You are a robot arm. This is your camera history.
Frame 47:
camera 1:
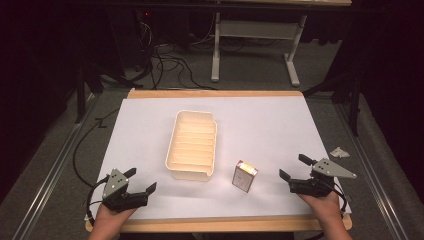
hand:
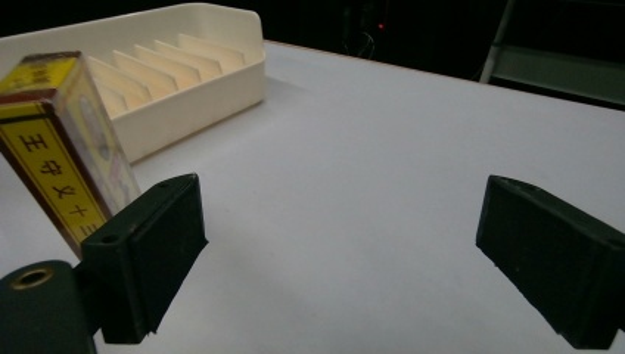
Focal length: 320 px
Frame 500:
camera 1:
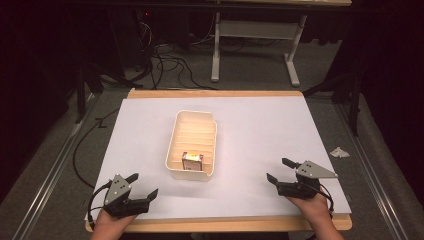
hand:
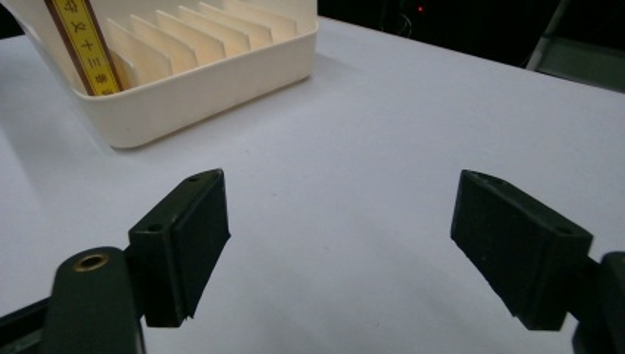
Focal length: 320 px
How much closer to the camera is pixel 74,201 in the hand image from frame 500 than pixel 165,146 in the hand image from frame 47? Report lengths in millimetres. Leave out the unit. 96
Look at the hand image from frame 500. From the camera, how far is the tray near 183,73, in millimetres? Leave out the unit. 236
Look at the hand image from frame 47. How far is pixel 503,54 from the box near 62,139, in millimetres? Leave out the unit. 1706
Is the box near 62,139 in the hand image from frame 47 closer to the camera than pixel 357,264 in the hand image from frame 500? Yes
